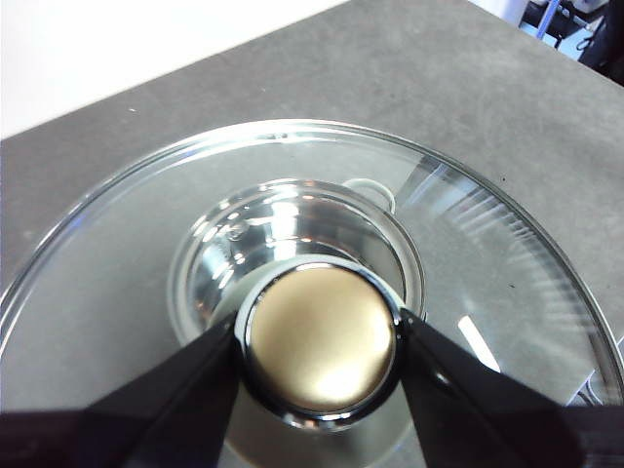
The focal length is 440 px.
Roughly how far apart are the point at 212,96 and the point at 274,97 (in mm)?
107

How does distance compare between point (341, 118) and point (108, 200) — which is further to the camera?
point (341, 118)

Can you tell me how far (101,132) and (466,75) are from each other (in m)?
0.65

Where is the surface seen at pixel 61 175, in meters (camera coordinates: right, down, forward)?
(-0.370, -0.084, 0.640)

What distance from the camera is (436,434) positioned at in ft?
0.32

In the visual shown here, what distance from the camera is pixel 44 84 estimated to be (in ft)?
2.16

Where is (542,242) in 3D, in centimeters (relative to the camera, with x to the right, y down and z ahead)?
(11.0, 0.4, 21.9)

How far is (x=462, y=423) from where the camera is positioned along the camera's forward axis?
8.3cm

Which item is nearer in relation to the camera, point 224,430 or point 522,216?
point 224,430

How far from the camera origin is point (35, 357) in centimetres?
48.9

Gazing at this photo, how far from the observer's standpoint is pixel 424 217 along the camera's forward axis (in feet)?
2.07

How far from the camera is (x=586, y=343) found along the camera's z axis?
7.77 inches

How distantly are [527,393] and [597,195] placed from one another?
708 mm

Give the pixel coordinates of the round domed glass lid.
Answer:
(488,263)

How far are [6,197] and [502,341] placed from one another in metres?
0.68

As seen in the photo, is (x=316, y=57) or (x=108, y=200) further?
(x=316, y=57)

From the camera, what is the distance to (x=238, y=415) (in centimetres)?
12.0

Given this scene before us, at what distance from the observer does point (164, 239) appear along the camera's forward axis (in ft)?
1.92
